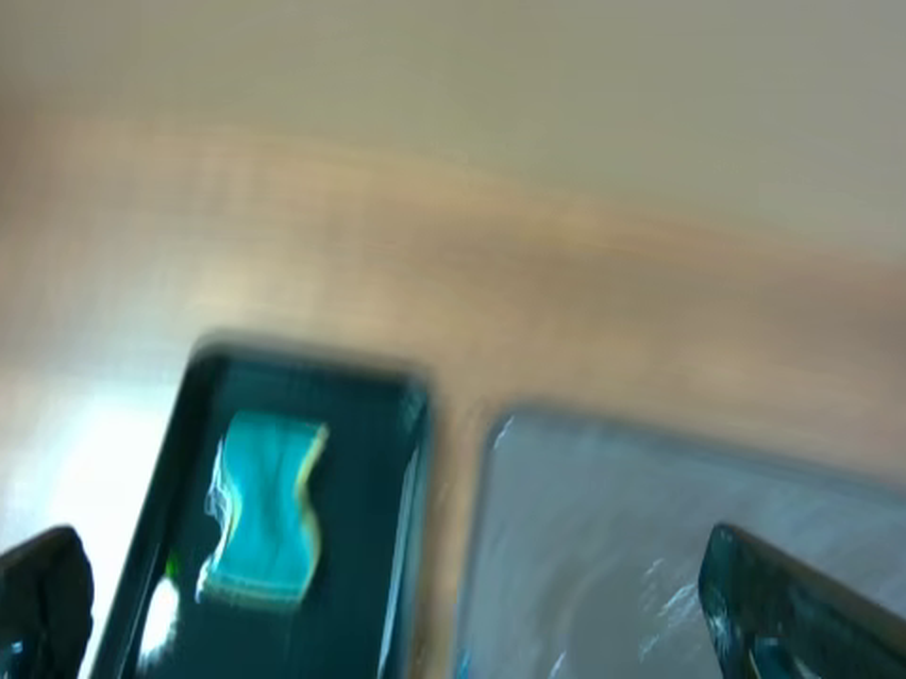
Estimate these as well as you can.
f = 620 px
Please determine how far apart the tray at (x=344, y=638) and the sponge at (x=259, y=566) are. (Unit: cm)
Answer:
7.5 cm
Guess how far the sponge is from the lens. (Unit: cm)
Answer:
40.9 cm
How far into the scene is the tray at (x=344, y=638), counting from the camera? (Unit: cm)
Answer:
41.1 cm
how long the sponge in real life
(Unit: cm)
Answer:
12.9 cm
